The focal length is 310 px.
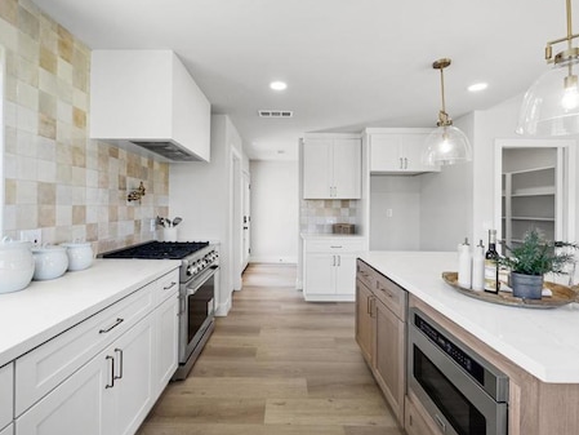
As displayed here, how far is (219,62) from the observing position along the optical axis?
236 centimetres

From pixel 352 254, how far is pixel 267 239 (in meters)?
3.07

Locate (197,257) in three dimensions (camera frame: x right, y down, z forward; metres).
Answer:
(-0.76, 0.32, 2.56)

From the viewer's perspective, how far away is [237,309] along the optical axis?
3958mm

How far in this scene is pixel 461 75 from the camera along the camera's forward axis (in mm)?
2601

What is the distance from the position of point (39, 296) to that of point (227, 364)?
1615mm

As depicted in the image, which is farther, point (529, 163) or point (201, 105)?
point (529, 163)

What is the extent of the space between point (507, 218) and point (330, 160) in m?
2.68

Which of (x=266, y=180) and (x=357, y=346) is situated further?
(x=266, y=180)

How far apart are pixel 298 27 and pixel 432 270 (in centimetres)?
174

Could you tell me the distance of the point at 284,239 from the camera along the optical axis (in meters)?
7.08

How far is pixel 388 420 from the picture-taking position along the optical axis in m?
1.96

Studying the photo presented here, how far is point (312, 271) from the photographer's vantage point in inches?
171

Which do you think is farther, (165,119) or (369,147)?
(369,147)

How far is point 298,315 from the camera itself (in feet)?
12.4

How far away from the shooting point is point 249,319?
3.61 metres

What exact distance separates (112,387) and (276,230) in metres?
5.70

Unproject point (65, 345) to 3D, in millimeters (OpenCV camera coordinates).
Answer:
(-782, 441, 1090)

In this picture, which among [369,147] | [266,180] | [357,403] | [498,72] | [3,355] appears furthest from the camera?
[266,180]

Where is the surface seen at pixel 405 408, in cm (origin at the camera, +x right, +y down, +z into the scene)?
(63, 102, 171)

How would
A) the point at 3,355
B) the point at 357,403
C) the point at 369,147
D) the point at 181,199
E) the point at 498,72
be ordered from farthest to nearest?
1. the point at 369,147
2. the point at 181,199
3. the point at 498,72
4. the point at 357,403
5. the point at 3,355

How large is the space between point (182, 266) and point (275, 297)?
97.4 inches

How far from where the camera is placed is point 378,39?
6.64 ft
